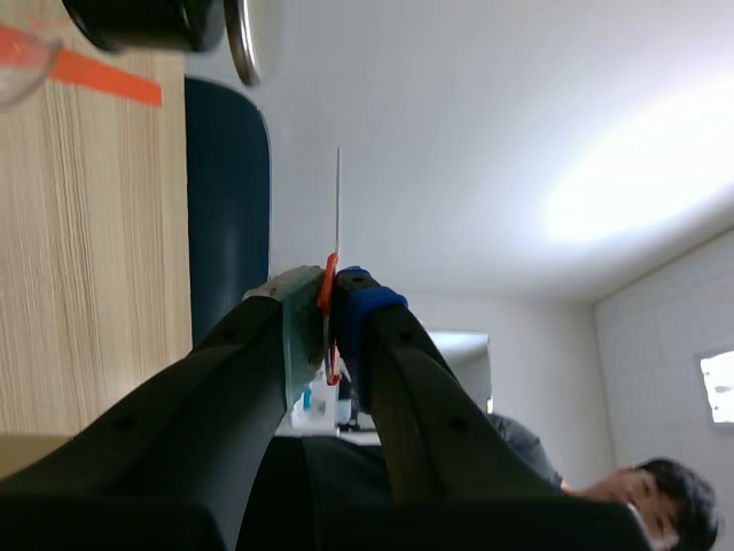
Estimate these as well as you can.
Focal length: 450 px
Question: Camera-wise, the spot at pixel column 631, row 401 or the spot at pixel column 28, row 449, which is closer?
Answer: the spot at pixel column 28, row 449

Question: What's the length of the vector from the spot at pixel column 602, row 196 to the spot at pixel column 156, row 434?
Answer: about 1.91m

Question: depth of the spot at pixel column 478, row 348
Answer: about 2.88m

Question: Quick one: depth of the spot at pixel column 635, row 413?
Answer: about 2.38m

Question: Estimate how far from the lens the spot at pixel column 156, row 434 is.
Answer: about 0.06m

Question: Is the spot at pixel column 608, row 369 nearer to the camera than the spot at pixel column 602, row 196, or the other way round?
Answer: the spot at pixel column 602, row 196

